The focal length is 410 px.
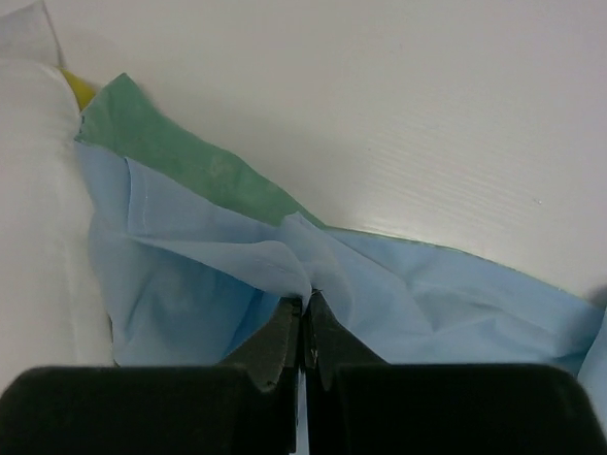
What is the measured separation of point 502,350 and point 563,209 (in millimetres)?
102

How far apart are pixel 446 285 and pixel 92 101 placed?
0.26m

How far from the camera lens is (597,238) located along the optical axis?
0.875 feet

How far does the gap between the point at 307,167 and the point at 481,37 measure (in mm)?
146

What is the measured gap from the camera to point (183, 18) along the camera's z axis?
27.7 centimetres

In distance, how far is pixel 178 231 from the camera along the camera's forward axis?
0.24 meters

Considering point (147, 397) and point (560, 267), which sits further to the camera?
point (560, 267)

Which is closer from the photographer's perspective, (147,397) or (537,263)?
(147,397)

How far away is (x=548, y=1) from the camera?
27.0 cm

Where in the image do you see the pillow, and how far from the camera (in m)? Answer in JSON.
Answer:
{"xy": [13, 190], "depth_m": 0.279}

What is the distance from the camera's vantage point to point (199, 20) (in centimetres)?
27.6

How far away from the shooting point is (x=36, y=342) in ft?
0.91

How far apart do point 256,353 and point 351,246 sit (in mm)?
182

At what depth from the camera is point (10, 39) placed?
0.922ft

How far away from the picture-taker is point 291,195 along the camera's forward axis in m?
0.27

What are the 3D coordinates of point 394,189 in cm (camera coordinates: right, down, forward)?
(6.1, -2.5, 27.1)

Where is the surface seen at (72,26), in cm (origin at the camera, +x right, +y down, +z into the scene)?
(-15.9, -13.8, 28.0)
